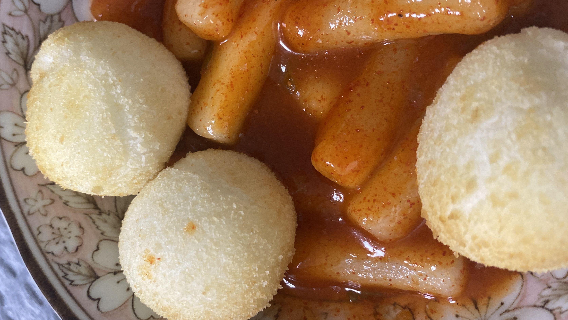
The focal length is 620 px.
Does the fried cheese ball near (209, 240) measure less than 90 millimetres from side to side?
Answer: yes
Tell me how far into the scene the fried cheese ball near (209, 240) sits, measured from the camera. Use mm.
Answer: 136 millimetres
